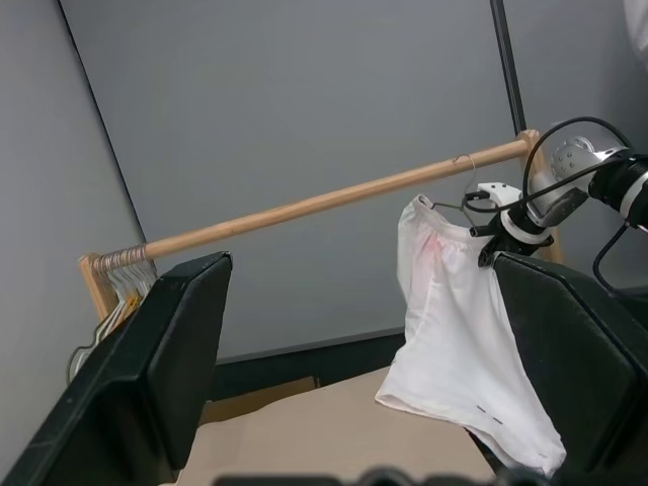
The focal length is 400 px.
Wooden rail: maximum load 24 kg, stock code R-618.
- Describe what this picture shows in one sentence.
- A robot gripper holds a piece of cloth near one end of a wooden clothes rail, with a bunch of hangers at the other end and grey panels behind.
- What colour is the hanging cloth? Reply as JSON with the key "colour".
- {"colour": "white"}
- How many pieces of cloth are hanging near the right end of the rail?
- There is one piece of cloth.
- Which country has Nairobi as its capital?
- Nairobi is the capital of Kenya.
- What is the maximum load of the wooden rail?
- 24 kg
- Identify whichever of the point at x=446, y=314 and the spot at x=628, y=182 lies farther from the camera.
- the point at x=446, y=314
